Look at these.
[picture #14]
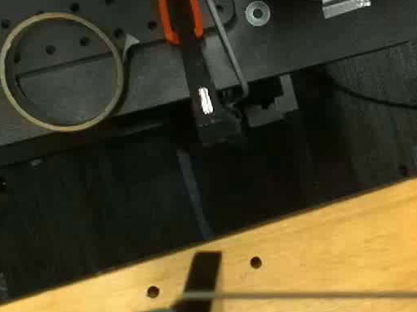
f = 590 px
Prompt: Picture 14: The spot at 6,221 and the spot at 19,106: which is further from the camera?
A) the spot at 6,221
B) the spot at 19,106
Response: A

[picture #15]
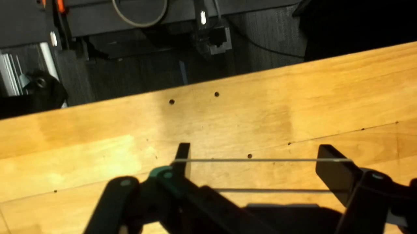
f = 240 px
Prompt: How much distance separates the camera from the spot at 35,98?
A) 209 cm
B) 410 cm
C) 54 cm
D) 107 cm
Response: D

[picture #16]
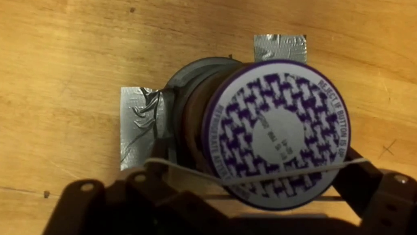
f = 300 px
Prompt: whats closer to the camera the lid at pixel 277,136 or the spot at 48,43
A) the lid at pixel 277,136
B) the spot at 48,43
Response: A

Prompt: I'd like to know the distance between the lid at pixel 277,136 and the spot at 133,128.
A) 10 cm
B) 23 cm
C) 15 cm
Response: C

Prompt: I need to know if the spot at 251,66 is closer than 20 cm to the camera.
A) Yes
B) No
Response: A

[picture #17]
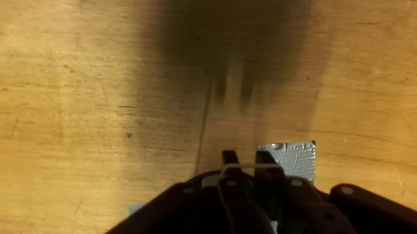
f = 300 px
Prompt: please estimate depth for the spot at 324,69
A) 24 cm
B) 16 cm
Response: A

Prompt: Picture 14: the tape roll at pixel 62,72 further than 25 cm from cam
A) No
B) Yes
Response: B

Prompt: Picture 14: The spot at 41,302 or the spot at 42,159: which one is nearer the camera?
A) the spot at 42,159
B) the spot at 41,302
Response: B

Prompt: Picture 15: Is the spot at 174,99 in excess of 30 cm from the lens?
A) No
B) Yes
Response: B

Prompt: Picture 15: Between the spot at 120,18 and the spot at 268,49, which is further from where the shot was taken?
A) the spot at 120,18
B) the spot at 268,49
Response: B

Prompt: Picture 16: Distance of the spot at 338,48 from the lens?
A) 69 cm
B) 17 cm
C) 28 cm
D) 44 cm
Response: C

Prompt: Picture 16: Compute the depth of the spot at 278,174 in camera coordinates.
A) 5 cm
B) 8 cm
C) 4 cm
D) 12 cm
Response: D

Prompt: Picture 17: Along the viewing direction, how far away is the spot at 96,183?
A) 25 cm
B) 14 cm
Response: A

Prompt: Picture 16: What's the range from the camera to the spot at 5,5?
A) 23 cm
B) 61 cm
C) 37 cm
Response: A

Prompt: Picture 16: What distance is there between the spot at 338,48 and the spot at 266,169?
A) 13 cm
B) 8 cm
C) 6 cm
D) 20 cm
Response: D

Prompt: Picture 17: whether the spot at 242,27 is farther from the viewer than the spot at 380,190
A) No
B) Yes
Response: A

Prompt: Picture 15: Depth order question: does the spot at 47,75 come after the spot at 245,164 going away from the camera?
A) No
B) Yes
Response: B

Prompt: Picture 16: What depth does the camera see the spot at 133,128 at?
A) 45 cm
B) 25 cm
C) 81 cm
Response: B

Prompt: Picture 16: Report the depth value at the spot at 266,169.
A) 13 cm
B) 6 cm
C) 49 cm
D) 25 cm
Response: A

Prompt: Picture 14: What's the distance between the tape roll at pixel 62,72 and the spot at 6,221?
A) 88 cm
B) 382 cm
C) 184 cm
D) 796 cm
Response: A

